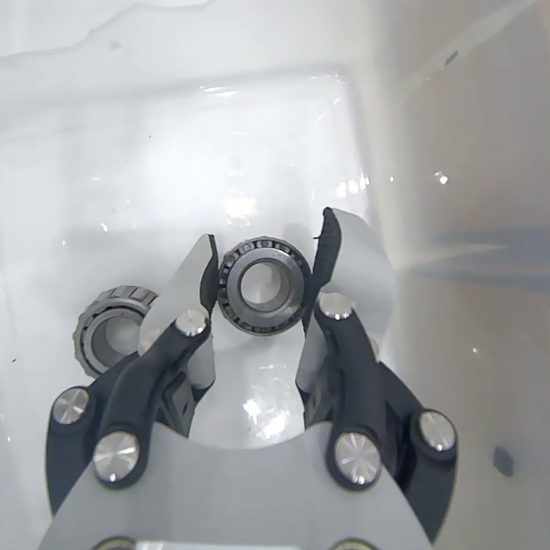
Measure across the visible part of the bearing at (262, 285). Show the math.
Real span ≈ 3.8 cm
Edge pixels: (254, 335), (271, 237)
Apparent span = √((271 − 254)² + (335 − 237)²) = 99 px
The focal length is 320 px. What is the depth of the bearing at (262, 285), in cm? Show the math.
Distance from the camera = focal length × real span ÷ apparent span = 320 × 3.8 ÷ 99 = 12.3 cm
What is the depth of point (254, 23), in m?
0.14
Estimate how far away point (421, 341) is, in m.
0.13
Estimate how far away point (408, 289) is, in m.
0.13
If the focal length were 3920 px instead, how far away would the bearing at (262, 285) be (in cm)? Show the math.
Distance from the camera = focal length × real span ÷ apparent span = 3920 × 3.8 ÷ 99 = 150.5 cm
